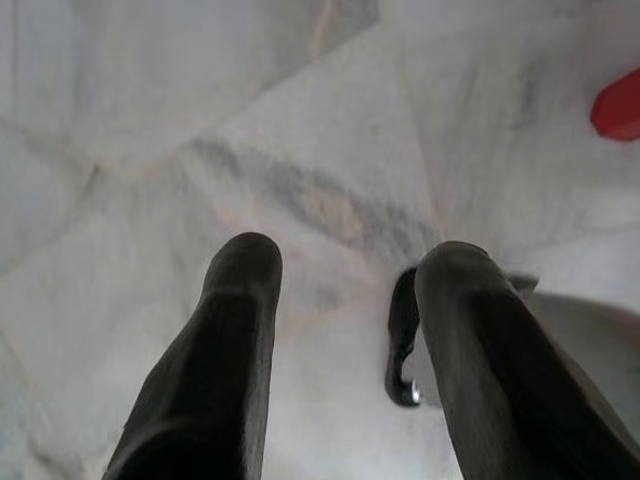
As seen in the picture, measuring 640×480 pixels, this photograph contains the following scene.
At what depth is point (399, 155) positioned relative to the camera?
0.636m

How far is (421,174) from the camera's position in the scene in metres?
0.634

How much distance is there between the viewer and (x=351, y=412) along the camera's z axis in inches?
25.31

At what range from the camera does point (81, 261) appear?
669 mm

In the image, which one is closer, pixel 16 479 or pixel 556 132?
pixel 556 132

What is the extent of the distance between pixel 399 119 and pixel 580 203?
0.284 meters

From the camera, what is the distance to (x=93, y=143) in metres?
0.666

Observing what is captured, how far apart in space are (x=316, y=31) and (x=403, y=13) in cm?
12.7

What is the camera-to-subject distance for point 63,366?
2.210 ft

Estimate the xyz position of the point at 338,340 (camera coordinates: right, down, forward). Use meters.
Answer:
(0.027, 0.148, 0.643)

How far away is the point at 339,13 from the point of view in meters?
0.639

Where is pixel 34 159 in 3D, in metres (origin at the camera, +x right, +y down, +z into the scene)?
(-0.440, -0.123, 0.672)

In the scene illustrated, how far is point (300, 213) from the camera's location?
2.118 ft

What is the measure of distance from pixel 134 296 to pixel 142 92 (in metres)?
0.308

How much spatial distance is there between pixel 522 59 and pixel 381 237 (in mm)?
323

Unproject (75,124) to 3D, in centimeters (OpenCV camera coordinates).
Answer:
(-37.4, -17.7, 66.8)

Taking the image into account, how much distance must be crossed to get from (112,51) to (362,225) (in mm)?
461

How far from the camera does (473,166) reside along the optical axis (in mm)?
630

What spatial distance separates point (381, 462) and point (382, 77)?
56.3 centimetres
